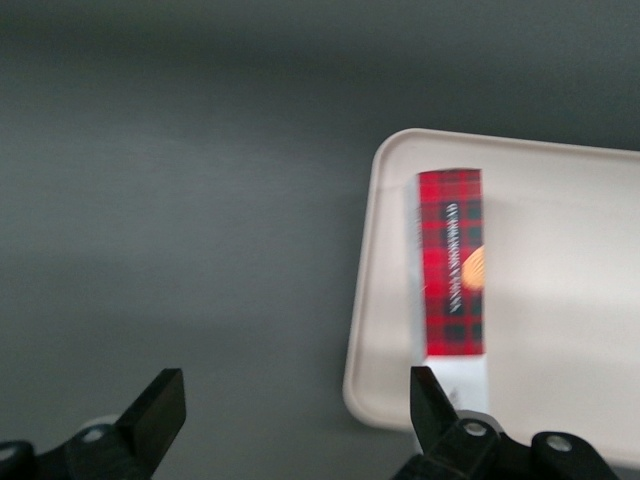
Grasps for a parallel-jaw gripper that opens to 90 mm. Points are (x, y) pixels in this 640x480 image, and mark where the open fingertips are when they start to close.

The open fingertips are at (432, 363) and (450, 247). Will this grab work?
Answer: No

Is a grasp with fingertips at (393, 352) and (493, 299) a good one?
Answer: Yes

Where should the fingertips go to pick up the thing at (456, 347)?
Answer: [[397, 289], [485, 286]]

